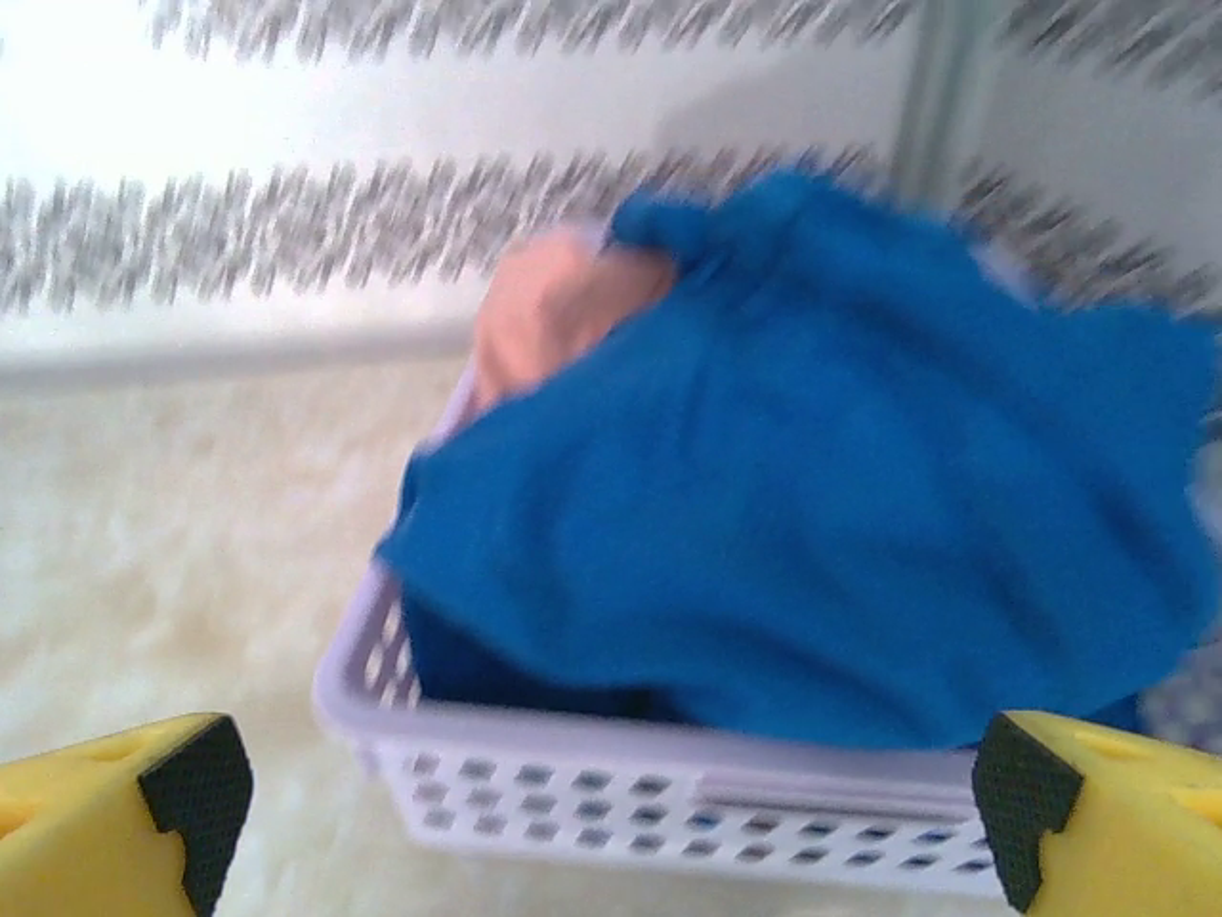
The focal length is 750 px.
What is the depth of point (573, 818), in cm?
20.4
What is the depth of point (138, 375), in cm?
45.9
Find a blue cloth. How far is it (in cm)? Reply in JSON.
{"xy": [850, 497], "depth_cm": 16.5}
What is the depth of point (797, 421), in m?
0.178
